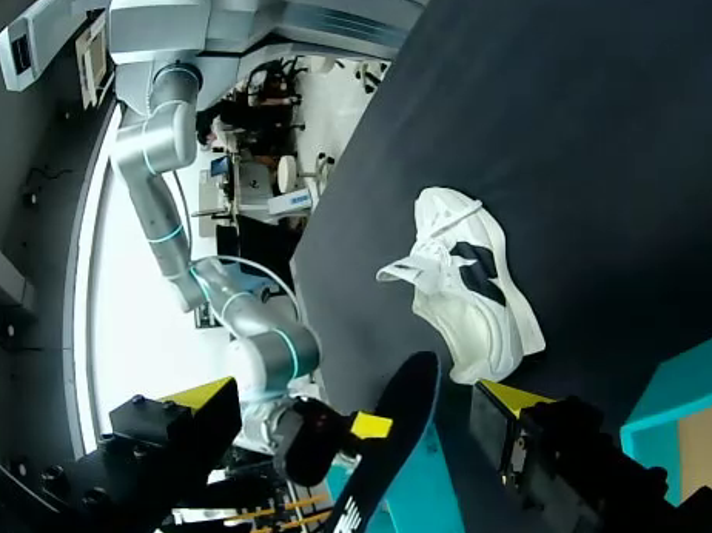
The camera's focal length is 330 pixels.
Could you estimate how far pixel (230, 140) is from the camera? 131.3 in
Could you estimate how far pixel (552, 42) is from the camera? 10.8 in
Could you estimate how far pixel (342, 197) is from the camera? 32.6 in
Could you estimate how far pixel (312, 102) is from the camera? 122.2 in
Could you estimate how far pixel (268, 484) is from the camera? 83.1 in
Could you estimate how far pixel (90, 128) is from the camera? 111.5 in
